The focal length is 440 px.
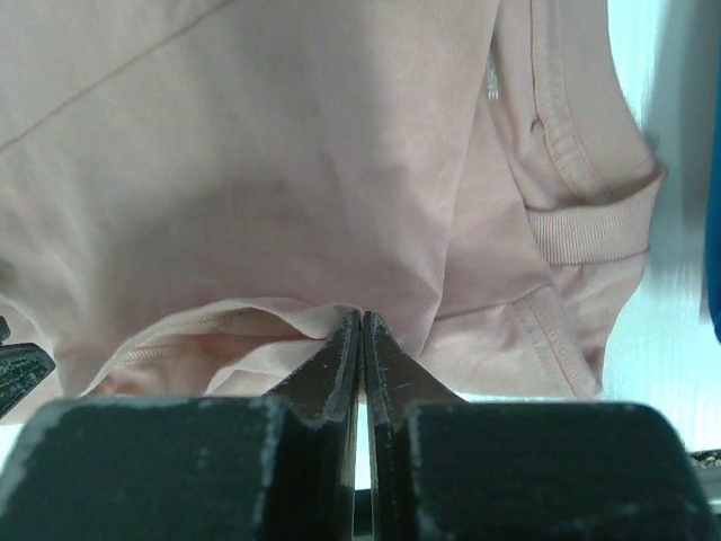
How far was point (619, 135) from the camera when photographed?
153mm

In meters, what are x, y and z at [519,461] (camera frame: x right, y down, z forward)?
(0.011, 0.014, 0.032)

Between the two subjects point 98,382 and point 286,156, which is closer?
point 286,156

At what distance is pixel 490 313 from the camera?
0.535 feet

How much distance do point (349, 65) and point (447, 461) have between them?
142 millimetres

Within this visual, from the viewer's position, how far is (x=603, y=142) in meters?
0.154

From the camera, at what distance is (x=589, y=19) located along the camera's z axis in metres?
0.141

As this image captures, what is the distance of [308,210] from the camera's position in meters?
0.170

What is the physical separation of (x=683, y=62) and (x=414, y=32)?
0.089 meters

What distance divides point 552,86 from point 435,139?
0.137 ft

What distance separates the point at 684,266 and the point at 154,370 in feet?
0.741

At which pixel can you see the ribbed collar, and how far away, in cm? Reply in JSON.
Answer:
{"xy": [592, 231], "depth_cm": 15.9}

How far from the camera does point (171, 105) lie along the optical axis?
0.162 metres

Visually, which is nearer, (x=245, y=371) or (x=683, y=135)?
(x=683, y=135)

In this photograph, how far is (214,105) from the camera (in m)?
0.160

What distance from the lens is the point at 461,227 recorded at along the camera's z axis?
16.7 cm

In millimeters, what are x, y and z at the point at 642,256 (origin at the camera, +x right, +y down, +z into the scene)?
(102, -3, 162)

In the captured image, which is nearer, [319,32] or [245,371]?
[319,32]
